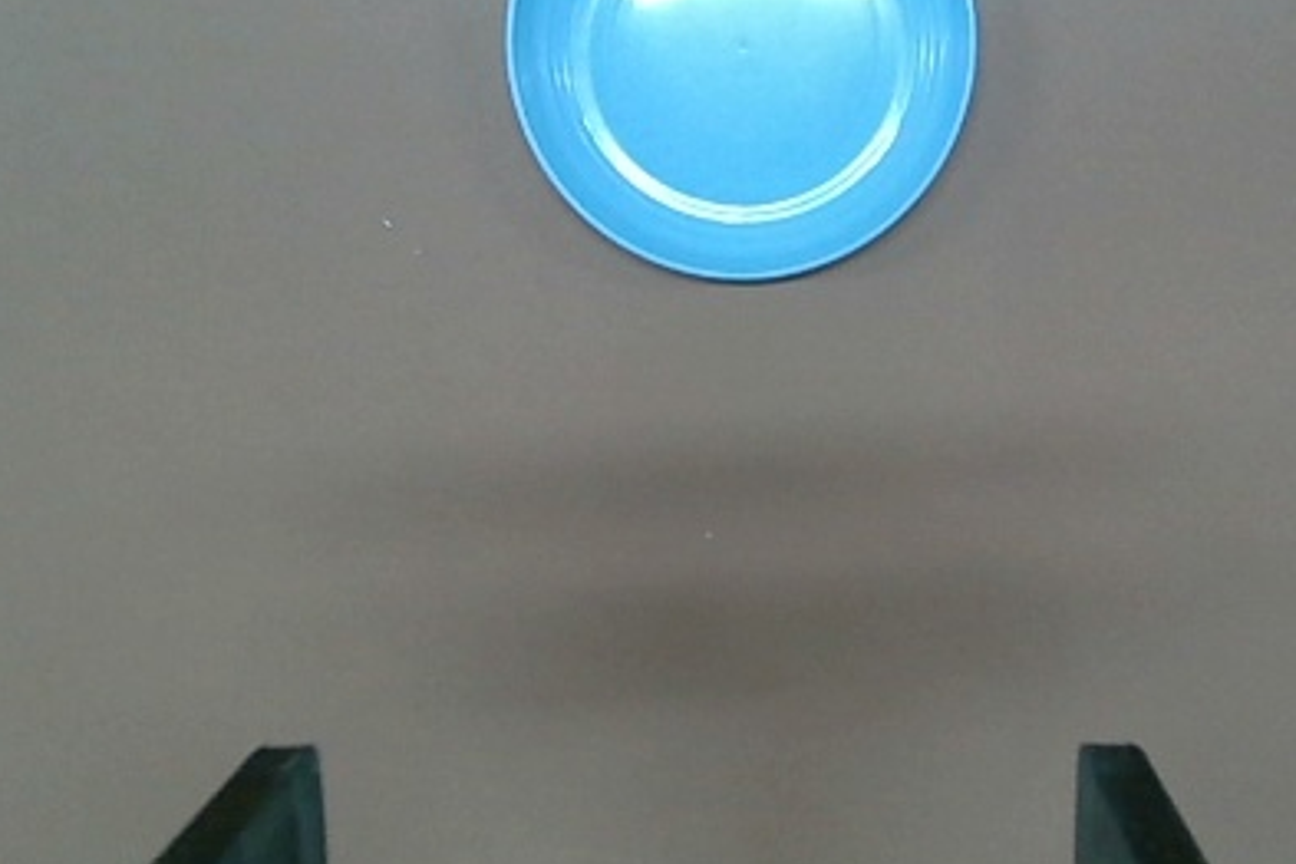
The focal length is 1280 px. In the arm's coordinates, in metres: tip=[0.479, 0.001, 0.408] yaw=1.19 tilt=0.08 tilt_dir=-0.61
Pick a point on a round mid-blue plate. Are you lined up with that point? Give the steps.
Round mid-blue plate: at (743, 44)
Where the gripper would land: (778, 281)
Error right in the picture ≈ -0.013 m
Error up in the picture ≈ 0.103 m
Picture right, in the arm's axes = (cos(yaw), sin(yaw)) = (cos(1.19), sin(1.19)) = (0.372, 0.928)
Picture up, in the arm's axes = (-sin(yaw), cos(yaw)) = (-0.928, 0.372)
Move = error right × picture right + error up × picture up = -0.013 × (0.372, 0.928) + 0.103 × (-0.928, 0.372) = (-0.100, 0.026) m
Target = tip + move = (0.479, 0.001) + (-0.100, 0.026) = (0.379, 0.027) m
Distance to move = √((-0.100)² + 0.026²) = 0.103 m
Lined up (within 0.02 m)? 0.103 ≥ 0.02, so no
